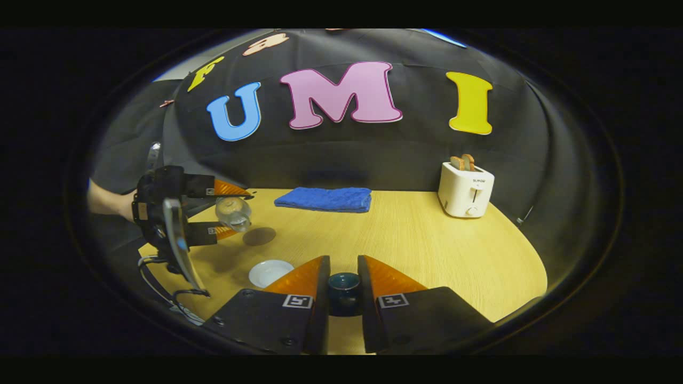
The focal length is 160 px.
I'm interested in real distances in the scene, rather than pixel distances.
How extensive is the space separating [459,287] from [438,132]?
49.3cm

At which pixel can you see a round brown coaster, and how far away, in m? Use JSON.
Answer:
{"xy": [259, 236], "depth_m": 0.416}

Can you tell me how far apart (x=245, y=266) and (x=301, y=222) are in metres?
0.23

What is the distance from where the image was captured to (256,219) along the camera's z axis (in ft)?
1.67

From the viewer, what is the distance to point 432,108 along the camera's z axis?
13.10 inches

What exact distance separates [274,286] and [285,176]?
25.87 inches

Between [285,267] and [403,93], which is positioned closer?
[285,267]

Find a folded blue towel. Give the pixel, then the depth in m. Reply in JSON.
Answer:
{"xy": [324, 199], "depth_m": 0.587}

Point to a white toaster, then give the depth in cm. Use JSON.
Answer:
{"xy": [465, 191], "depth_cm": 34.3}

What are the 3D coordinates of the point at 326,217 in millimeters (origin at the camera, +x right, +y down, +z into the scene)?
(-48, 43, 492)

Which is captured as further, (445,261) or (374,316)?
(445,261)

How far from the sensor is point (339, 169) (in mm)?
595

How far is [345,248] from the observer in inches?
13.74

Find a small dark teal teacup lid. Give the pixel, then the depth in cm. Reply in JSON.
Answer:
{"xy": [344, 290], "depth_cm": 9.8}

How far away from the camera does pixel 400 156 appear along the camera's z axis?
1.636ft

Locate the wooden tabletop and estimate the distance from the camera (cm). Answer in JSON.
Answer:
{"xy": [427, 250], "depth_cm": 30.3}

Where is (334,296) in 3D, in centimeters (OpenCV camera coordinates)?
(-0.5, 7.4, 9.7)

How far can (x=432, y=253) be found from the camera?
0.963ft

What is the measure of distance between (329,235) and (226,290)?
1.013ft

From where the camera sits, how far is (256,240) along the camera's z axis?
0.39m

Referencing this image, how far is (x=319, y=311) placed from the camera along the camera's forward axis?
2.50 inches

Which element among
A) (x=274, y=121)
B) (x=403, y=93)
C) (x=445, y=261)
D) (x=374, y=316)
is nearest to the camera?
(x=374, y=316)

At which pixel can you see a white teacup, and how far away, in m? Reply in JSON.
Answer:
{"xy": [269, 272], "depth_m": 0.255}
